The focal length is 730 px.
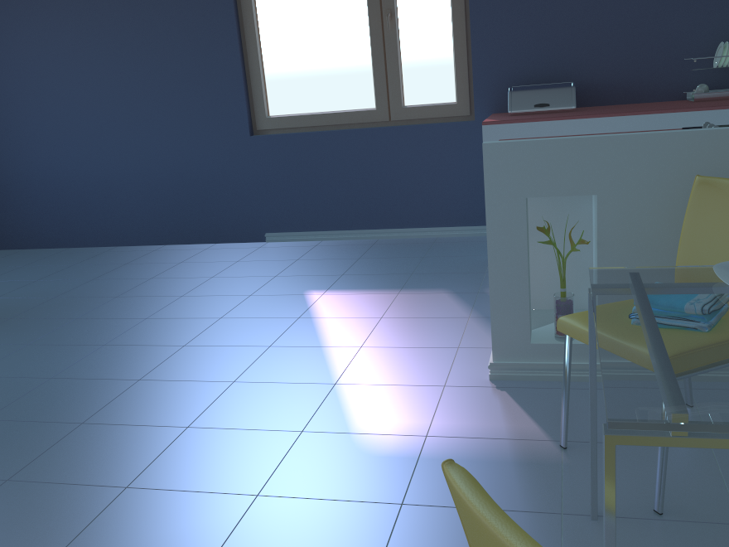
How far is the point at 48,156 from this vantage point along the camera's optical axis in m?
5.26

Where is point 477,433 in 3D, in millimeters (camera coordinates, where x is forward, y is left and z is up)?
(2148, -332, -468)

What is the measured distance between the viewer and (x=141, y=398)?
263 centimetres

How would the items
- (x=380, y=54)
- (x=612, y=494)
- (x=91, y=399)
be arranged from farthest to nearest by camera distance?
(x=380, y=54), (x=91, y=399), (x=612, y=494)

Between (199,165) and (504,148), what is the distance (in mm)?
3128

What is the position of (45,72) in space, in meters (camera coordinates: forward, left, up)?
(5.08, 2.18, 1.37)

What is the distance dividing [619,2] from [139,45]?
9.85ft

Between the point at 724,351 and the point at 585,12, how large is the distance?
349cm

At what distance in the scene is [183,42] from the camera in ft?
15.7

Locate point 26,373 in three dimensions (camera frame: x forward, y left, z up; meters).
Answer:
(2.98, 1.36, -0.40)

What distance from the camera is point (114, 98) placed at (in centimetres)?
500

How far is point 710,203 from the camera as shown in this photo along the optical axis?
6.32ft

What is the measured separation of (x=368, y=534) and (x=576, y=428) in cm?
74

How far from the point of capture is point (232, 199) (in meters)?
4.99

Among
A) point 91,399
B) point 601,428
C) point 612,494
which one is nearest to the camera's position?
point 612,494

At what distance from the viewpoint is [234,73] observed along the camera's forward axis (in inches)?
187

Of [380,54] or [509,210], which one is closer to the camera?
[509,210]

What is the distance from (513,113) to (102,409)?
8.73 feet

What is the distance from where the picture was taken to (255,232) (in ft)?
16.4

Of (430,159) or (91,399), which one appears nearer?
(91,399)

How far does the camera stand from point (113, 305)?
12.6ft

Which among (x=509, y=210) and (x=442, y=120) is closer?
(x=509, y=210)

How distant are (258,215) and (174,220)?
634 millimetres
